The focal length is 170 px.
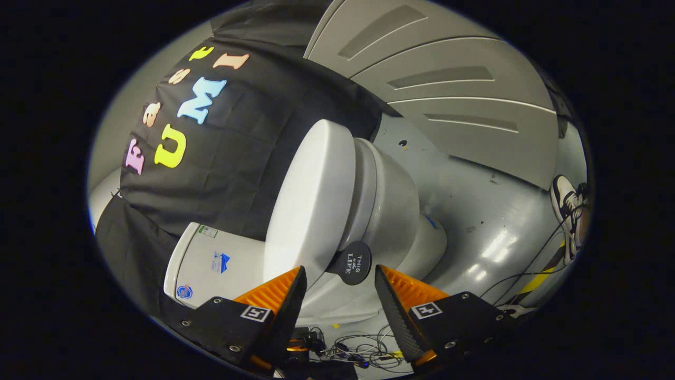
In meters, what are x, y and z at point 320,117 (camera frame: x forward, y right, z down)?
(0.968, -0.134, -0.569)

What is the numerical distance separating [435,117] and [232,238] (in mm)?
669

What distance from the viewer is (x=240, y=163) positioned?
92.5 centimetres

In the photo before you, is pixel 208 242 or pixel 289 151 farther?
pixel 289 151

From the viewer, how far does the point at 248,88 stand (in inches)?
30.29

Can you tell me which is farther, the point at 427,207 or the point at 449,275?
the point at 427,207

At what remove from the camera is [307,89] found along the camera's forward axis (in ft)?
2.893

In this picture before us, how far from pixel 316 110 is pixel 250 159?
53.4 cm

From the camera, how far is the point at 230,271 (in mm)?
348

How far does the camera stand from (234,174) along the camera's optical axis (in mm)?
934

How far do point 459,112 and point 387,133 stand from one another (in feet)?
2.286

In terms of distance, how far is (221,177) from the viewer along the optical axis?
2.989 feet

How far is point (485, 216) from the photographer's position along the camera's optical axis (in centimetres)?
37.5

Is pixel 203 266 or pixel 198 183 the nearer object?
pixel 203 266

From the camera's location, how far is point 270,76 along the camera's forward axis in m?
0.777

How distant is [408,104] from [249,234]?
4.040 ft

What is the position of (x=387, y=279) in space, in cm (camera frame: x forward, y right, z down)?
(11.1, 3.4, 7.0)

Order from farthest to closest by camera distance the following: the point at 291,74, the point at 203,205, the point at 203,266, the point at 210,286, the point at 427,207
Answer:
the point at 203,205 → the point at 291,74 → the point at 427,207 → the point at 203,266 → the point at 210,286

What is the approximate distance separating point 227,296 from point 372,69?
0.628 m

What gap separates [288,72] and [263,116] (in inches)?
15.76

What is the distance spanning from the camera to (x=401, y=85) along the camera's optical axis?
0.795 ft

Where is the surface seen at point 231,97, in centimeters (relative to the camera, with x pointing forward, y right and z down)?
(75.9, -71.3, -73.3)

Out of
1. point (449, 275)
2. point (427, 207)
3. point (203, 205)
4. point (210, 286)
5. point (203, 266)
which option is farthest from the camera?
point (203, 205)
